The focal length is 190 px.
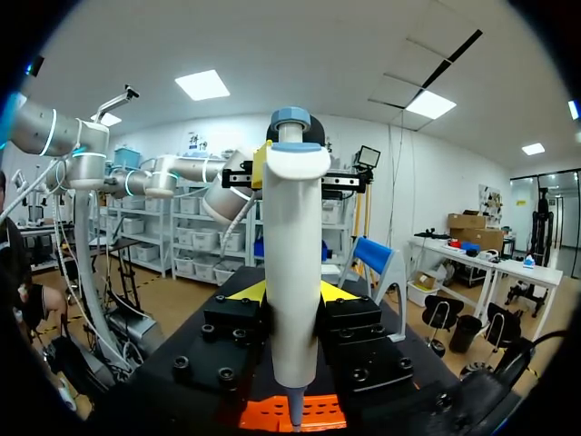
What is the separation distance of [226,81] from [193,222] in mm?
2092

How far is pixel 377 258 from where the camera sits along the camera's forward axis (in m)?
0.47

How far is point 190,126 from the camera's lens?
2780mm

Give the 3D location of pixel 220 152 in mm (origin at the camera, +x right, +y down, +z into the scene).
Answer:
(-1173, -950, 2768)

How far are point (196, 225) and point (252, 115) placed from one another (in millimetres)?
1952

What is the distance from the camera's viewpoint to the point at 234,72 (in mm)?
1706

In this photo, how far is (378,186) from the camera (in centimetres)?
270.2

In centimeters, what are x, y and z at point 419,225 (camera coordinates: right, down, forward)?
(209.1, 22.4, 269.8)

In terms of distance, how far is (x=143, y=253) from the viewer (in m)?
2.32

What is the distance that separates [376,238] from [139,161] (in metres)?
4.56

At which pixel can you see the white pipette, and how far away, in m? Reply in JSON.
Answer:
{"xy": [292, 263], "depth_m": 0.109}

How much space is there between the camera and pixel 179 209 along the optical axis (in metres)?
2.50

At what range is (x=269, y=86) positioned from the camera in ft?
6.72

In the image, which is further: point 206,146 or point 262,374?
point 206,146

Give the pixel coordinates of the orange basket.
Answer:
(269, 418)

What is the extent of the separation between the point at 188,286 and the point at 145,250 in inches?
40.98

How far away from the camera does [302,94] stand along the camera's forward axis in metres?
2.23

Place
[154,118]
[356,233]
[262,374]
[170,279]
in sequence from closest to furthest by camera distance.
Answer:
1. [262,374]
2. [356,233]
3. [170,279]
4. [154,118]

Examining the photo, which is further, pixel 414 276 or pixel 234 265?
pixel 414 276
